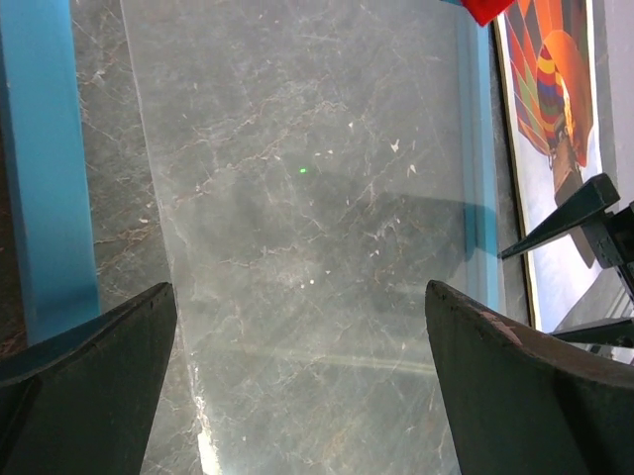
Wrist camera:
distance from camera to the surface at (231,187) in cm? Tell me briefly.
20.8 cm.
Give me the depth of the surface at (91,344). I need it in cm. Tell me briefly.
8.9 cm, roughly.
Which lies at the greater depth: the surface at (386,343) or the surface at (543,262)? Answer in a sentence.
The surface at (543,262) is farther.
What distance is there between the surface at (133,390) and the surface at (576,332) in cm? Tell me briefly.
Estimated: 33.2 cm.
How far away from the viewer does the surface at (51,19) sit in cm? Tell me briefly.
Somewhere near 13.8 cm.
